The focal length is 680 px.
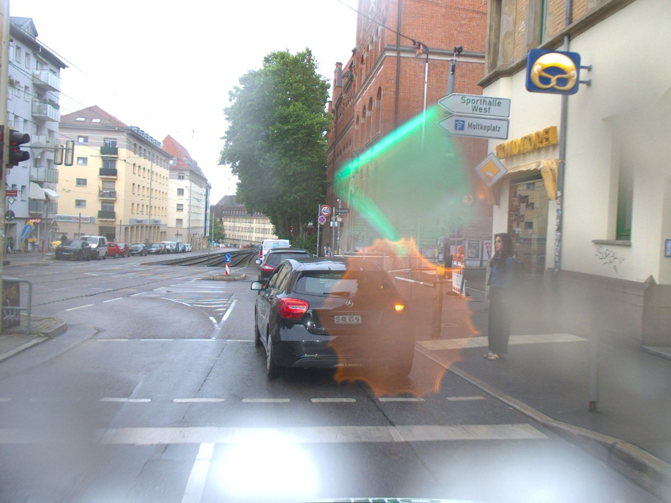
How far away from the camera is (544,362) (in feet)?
29.2

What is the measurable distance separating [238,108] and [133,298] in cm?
4614

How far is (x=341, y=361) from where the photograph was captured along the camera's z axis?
746cm

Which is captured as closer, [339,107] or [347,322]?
[347,322]

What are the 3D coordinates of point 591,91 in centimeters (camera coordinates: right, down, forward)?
(435, -260, 1140)

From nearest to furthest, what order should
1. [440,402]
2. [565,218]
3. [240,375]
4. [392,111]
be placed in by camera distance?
[440,402] → [240,375] → [565,218] → [392,111]

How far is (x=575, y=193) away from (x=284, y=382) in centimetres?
689

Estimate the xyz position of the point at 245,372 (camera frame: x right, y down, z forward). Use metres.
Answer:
(-1.12, 1.45, 8.51)

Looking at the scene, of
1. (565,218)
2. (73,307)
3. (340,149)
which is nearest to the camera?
(565,218)

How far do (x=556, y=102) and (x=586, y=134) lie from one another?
164cm

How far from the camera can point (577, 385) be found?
739 centimetres

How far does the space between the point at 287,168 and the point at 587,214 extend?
4923 centimetres

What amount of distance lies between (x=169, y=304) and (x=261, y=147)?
145ft

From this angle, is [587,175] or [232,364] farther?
[587,175]

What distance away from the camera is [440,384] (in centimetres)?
796

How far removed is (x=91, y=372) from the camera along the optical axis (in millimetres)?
8435

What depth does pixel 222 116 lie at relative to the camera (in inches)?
2922

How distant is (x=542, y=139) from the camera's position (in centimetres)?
1307

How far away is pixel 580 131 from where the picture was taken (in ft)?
38.9

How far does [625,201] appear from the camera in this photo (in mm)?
10854

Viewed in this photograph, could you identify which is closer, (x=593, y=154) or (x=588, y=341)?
(x=588, y=341)

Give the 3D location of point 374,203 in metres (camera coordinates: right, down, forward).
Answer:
(2.38, -2.75, 41.05)

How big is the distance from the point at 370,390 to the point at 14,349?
566 cm
